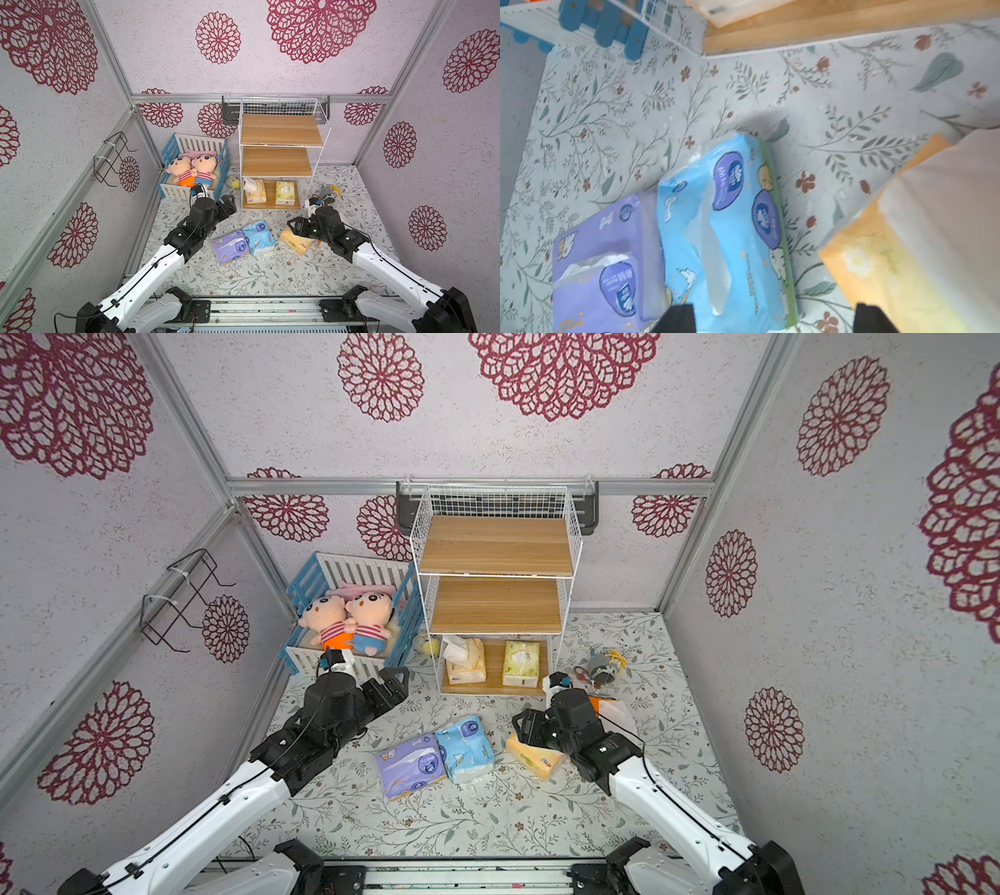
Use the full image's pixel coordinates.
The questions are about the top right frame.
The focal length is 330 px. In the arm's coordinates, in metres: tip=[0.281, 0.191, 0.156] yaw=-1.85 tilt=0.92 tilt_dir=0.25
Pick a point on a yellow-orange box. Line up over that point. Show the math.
Yellow-orange box: at (968, 258)
Going straight down, the gripper lands at: (874, 292)
Error right in the image: about 0.045 m
Error up in the image: about 0.017 m
Image right, in the arm's axes = (cos(yaw), sin(yaw)) = (cos(-1.85), sin(-1.85)) = (-0.276, -0.961)
Image up, in the arm's axes = (-sin(yaw), cos(yaw)) = (0.961, -0.276)
Move = error right * image right + error up * image up = 0.045 * (-0.276, -0.961) + 0.017 * (0.961, -0.276) = (0.004, -0.048) m
Target = tip + move = (0.281, 0.191) + (0.004, -0.048) = (0.285, 0.143) m
Distance to move = sqrt(0.004^2 + (-0.048)^2) = 0.048 m
Lined up to begin with (within 0.02 m)? 0.048 >= 0.02, so no
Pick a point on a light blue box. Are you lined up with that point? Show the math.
Light blue box: at (729, 238)
Going straight down, the gripper lands at: (874, 292)
Error right in the image: about -0.106 m
Error up in the image: about 0.025 m
Image right, in the arm's axes = (cos(yaw), sin(yaw)) = (cos(-1.85), sin(-1.85)) = (-0.276, -0.961)
Image up, in the arm's axes = (-sin(yaw), cos(yaw)) = (0.961, -0.276)
Move = error right * image right + error up * image up = -0.106 * (-0.276, -0.961) + 0.025 * (0.961, -0.276) = (0.053, 0.095) m
Target = tip + move = (0.281, 0.191) + (0.053, 0.095) = (0.334, 0.286) m
Distance to move = sqrt(0.053^2 + 0.095^2) = 0.109 m
Lined up (within 0.02 m)? 0.109 >= 0.02, so no
